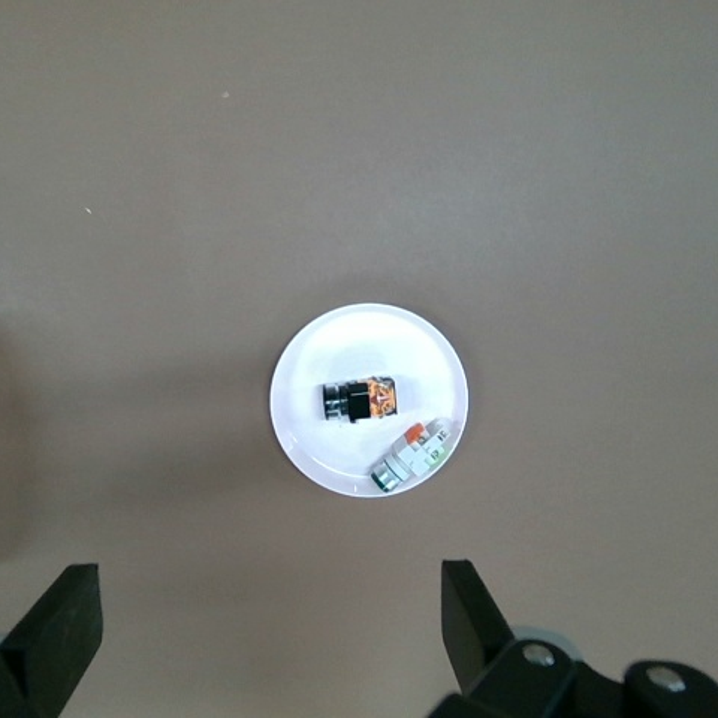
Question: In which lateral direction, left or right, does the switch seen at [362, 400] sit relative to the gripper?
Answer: Right

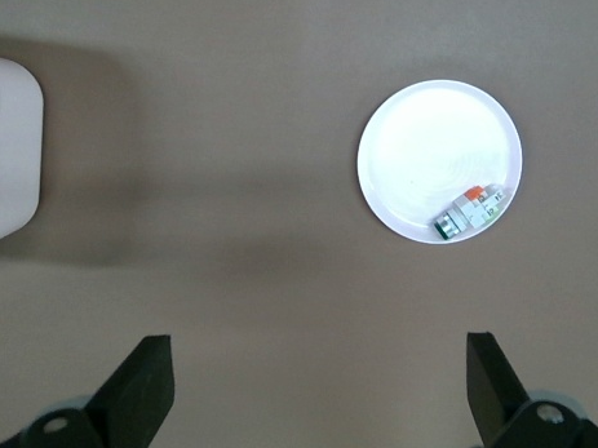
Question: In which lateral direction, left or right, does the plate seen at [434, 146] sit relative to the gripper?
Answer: Right

